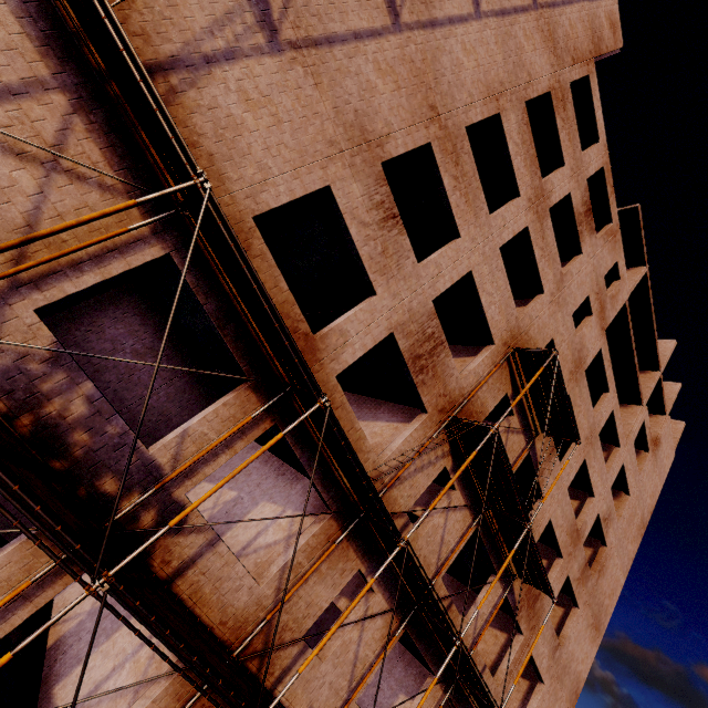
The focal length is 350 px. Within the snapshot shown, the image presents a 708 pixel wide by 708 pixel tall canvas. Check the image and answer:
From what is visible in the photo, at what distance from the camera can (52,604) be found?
1108 centimetres

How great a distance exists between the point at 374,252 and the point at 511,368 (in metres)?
7.53

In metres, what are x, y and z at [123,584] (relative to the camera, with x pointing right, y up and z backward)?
(-3.30, -3.30, -5.06)

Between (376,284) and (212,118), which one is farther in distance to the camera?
(376,284)

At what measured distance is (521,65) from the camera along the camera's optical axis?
12773 mm

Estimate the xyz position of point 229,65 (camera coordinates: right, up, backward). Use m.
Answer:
(-2.43, 5.62, -6.91)

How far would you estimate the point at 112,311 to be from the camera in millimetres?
12578

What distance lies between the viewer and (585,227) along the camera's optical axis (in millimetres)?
16500

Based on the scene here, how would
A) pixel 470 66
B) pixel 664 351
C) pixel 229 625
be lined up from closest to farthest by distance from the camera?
pixel 229 625 → pixel 470 66 → pixel 664 351

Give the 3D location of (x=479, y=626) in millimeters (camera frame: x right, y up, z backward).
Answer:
(4594, -9978, -12953)

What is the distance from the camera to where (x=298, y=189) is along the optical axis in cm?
788

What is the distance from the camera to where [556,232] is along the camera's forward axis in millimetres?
17188

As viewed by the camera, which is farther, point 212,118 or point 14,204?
point 212,118

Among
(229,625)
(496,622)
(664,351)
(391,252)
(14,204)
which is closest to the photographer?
(14,204)

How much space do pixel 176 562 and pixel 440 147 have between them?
1233 centimetres

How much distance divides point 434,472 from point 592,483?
12.7m

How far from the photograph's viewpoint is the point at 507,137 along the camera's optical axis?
40.9 ft

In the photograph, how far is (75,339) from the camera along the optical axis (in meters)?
12.0

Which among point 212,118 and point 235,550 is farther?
point 235,550

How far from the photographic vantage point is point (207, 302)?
22.6 ft

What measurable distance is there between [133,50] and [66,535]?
20.4ft

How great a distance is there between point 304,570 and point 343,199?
29.4 feet

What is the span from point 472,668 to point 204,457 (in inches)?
375
